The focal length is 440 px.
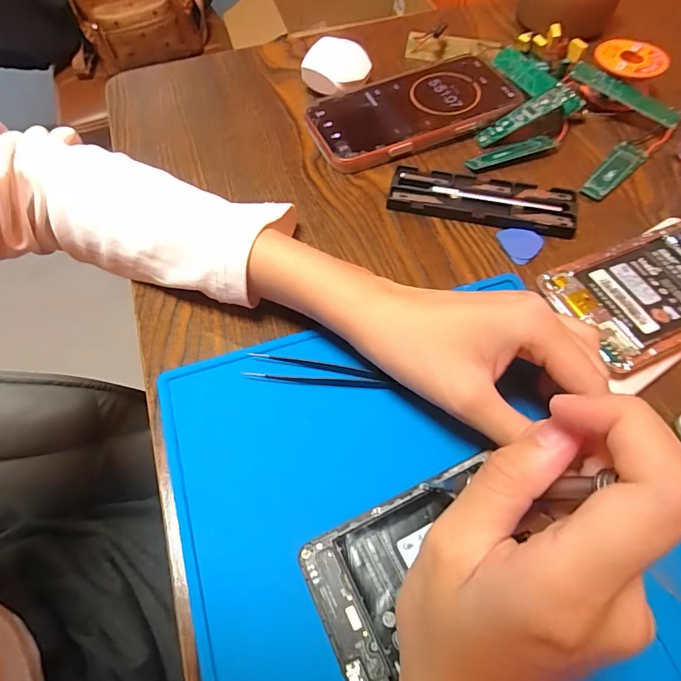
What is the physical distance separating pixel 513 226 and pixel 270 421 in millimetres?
208

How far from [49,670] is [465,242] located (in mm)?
457

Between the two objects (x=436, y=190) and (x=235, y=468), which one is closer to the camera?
(x=235, y=468)

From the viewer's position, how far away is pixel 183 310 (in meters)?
0.277

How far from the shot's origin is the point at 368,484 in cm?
23.1

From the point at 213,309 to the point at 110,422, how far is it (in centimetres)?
26.9

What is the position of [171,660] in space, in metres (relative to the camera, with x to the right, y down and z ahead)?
(-0.158, 0.299, 0.401)

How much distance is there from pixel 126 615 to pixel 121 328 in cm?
110.4

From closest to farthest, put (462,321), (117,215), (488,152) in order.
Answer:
(462,321) → (117,215) → (488,152)

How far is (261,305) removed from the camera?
0.273m

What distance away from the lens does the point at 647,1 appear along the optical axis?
1.634 ft

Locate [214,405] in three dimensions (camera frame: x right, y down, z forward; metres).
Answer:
(-0.071, 0.037, 0.246)

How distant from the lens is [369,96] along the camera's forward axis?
1.197 ft

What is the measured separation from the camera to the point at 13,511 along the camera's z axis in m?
0.462

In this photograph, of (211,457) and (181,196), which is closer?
(211,457)

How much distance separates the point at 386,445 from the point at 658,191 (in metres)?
0.279

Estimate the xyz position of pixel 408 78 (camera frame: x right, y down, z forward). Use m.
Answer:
(0.056, -0.219, 0.378)

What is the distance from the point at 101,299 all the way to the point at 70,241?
1186mm

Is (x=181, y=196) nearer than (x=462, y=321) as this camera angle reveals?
No

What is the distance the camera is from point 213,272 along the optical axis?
0.246m

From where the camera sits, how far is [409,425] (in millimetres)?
239

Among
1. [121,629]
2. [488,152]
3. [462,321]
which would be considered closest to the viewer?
[462,321]

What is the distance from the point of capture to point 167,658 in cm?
40.1
